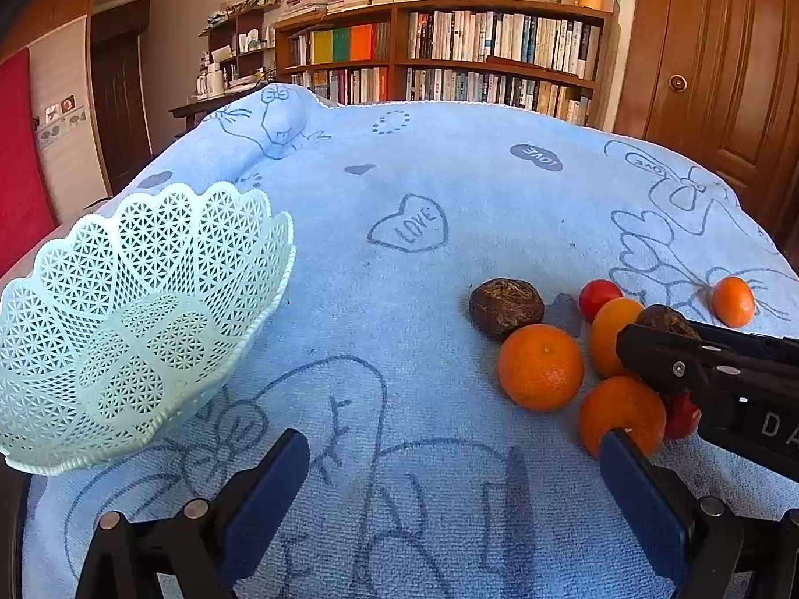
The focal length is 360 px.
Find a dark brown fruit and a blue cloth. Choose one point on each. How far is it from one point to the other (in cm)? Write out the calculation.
Dark brown fruit: pixel (502, 306), depth ~ 17.9 cm
Blue cloth: pixel (453, 553), depth ~ 11.0 cm
Difference across the image ~ 9.4 cm
Depth difference = 17.9 - 11.0 = 6.9 cm
Total distance = sqrt(difference across the image**2 + depth difference**2) = sqrt(9.4**2 + 6.9**2) = 11.7 cm
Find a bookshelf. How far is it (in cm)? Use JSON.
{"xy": [398, 82], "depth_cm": 121.3}
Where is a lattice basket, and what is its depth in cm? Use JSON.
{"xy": [172, 283], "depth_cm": 18.7}
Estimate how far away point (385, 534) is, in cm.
11.3
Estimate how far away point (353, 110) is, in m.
0.457
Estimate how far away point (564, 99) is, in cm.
98.1
